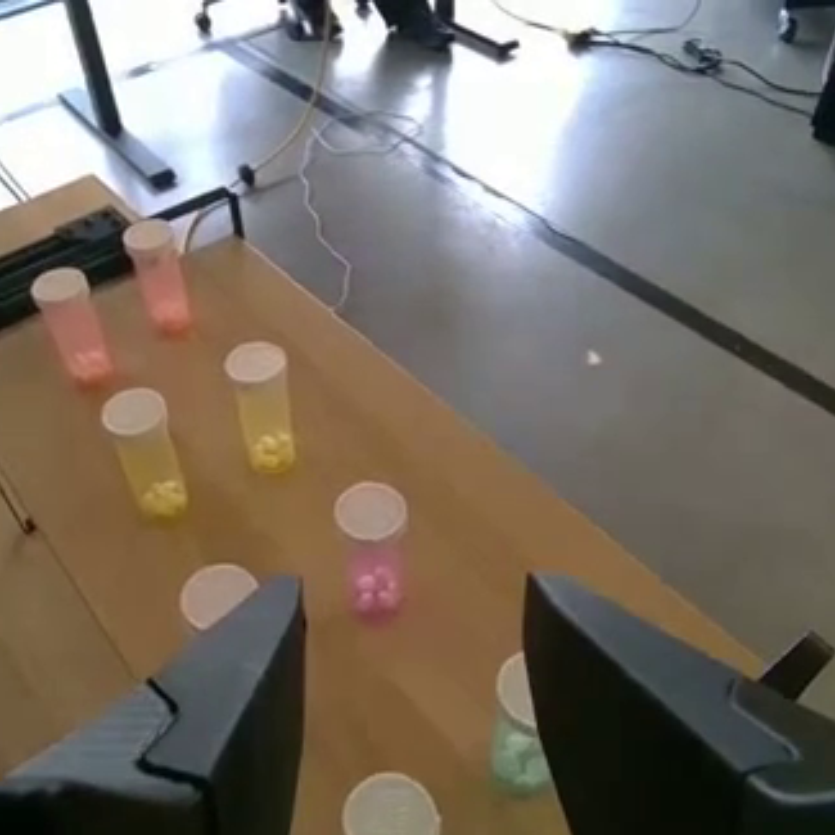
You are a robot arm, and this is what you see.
Operator: Which side is the pink bottle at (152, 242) on compared to the white cap at (391, 818) in the image, right or left?
Robot: left
Operator: Does moving the pink bottle to where the white cap at (391, 818) is mean moving it farther from the camera or closer to the camera?
Robot: closer
Operator: Gripper should approach the white cap at (391, 818). Up or down in the image?
Robot: down
